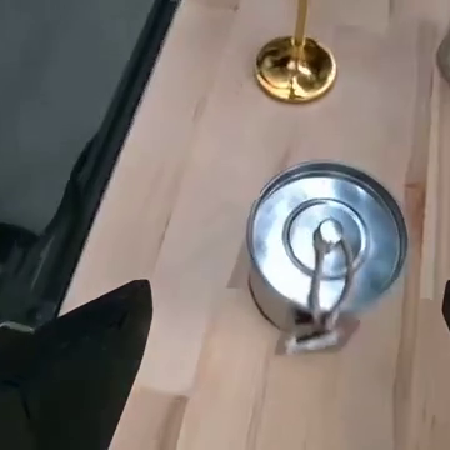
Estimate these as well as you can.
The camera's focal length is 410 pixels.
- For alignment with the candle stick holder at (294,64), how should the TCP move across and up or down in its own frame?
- 0.4 in to the right and 2.5 in up
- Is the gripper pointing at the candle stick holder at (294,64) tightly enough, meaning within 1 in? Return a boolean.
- false
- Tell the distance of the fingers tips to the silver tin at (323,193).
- 3.8 in
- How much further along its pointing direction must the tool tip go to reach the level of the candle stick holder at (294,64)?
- 10.0 in
